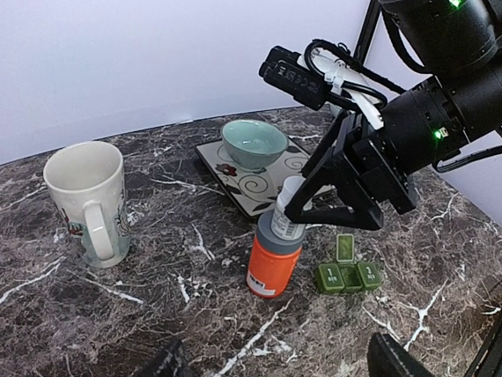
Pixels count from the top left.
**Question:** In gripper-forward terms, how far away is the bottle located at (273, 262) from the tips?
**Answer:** 19.4 cm.

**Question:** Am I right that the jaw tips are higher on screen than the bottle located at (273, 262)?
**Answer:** No.

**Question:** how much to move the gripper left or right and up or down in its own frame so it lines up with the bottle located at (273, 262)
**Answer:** Left 0.5 cm, then down 10.7 cm.

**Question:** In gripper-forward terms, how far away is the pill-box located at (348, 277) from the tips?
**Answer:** 24.6 cm.

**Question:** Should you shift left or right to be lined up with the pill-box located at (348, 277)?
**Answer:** Right.

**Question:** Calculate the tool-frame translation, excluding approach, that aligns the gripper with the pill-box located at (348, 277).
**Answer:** Right 9.5 cm, then down 17.3 cm.

